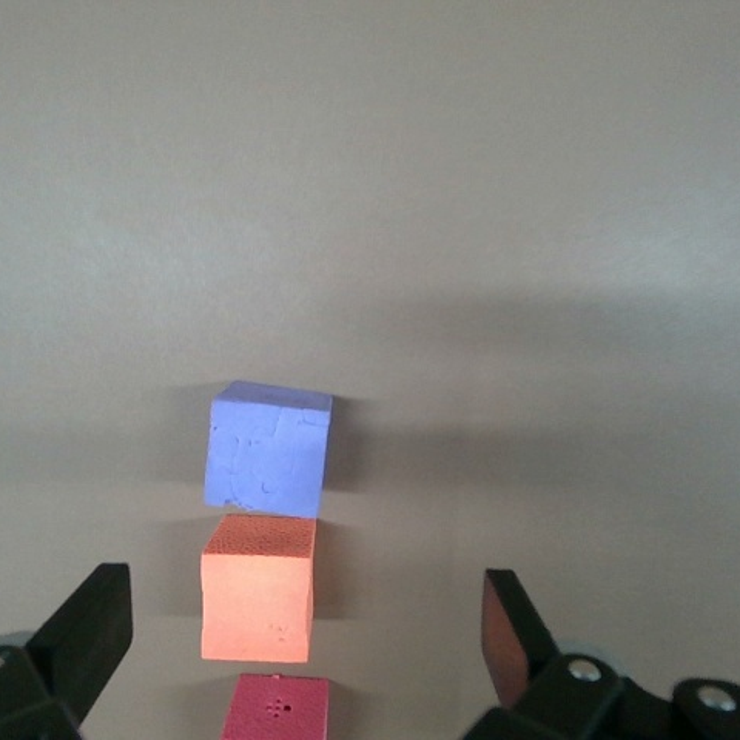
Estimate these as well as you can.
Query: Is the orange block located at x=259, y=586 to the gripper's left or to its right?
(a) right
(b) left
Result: (b)
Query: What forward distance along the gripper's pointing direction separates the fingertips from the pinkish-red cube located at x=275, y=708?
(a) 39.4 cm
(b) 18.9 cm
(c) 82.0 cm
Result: (b)
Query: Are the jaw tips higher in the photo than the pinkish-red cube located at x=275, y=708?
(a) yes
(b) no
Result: (a)
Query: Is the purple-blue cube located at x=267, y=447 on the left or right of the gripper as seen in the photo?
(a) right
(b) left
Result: (b)
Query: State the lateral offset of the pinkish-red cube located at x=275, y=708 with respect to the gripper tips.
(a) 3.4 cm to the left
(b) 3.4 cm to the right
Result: (a)
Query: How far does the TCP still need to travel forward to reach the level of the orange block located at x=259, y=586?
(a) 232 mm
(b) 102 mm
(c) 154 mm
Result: (c)
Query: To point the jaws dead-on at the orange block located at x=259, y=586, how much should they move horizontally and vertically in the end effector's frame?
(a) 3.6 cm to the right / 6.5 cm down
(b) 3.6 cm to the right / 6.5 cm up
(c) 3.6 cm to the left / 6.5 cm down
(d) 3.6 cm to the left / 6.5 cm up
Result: (c)
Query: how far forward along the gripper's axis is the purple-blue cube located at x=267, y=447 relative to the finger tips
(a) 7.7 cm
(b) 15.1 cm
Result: (b)
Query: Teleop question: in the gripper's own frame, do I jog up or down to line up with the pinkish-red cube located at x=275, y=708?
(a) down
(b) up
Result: (a)
